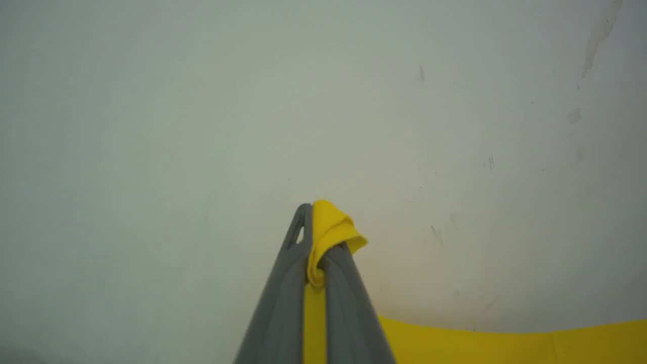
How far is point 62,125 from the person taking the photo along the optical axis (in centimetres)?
22.4

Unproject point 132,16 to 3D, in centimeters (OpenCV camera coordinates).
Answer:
(-16.0, -13.3, 20.2)

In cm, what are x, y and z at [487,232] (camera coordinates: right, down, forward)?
(18.8, 6.6, 28.3)

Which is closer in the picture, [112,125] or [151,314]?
[112,125]

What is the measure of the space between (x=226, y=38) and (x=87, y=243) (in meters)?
0.27

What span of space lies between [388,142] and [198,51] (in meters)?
0.19

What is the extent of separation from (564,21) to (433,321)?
0.36 m

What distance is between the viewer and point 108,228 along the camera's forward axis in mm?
259

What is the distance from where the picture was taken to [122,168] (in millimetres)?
240

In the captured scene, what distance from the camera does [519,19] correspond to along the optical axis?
0.22 meters

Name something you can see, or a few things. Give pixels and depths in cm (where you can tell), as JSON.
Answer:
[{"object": "pale wall", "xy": [151, 101], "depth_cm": 22.4}, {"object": "yellow garment", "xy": [505, 344]}]

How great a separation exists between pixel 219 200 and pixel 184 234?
57mm

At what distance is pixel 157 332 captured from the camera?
12.05 inches

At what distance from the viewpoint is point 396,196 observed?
0.872 ft

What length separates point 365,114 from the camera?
240mm

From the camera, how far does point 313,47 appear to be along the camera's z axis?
0.723 ft

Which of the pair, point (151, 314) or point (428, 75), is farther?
point (151, 314)
